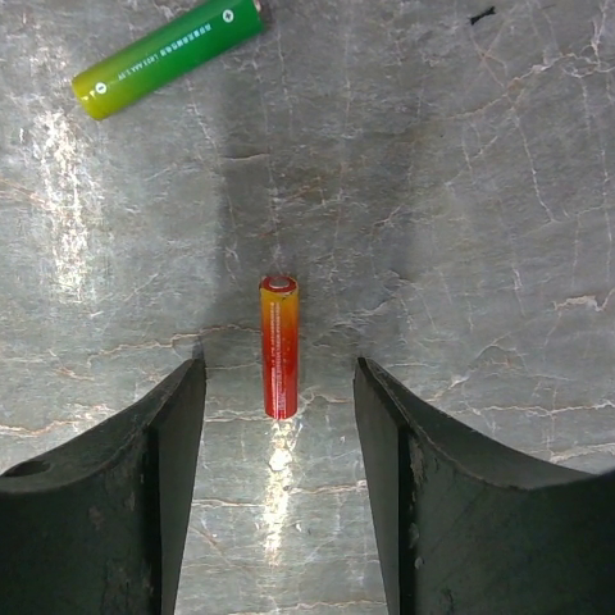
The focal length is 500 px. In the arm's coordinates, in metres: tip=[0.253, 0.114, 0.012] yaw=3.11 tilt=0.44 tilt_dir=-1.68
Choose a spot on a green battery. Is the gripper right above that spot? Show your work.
Green battery: at (167, 58)
Going straight down, the gripper lands at: (277, 369)
Error right in the image ~ -0.023 m
Error up in the image ~ 0.083 m
Image right, in the arm's axes = (cos(yaw), sin(yaw)) = (cos(3.11), sin(3.11)) = (-1.000, 0.032)
Image up, in the arm's axes = (-sin(yaw), cos(yaw)) = (-0.032, -1.000)
Move = error right * image right + error up * image up = -0.023 * (-1.000, 0.032) + 0.083 * (-0.032, -1.000) = (0.020, -0.084) m
Target = tip + move = (0.253, 0.114) + (0.020, -0.084) = (0.273, 0.030) m
Length of the move = sqrt(0.020**2 + (-0.084)**2) = 0.086 m
Lined up (within 0.02 m)? 0.086 >= 0.02, so no
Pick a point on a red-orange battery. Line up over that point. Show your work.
Red-orange battery: at (281, 345)
Going straight down, the gripper lands at: (277, 369)
Error right in the image ~ 0.002 m
Error up in the image ~ 0.011 m
Image right, in the arm's axes = (cos(yaw), sin(yaw)) = (cos(3.11), sin(3.11)) = (-1.000, 0.032)
Image up, in the arm's axes = (-sin(yaw), cos(yaw)) = (-0.032, -1.000)
Move = error right * image right + error up * image up = 0.002 * (-1.000, 0.032) + 0.011 * (-0.032, -1.000) = (-0.002, -0.011) m
Target = tip + move = (0.253, 0.114) + (-0.002, -0.011) = (0.251, 0.103) m
Length of the move = sqrt((-0.002)**2 + (-0.011)**2) = 0.011 m
Already lined up (within 0.02 m)? 0.011 < 0.02, so yes
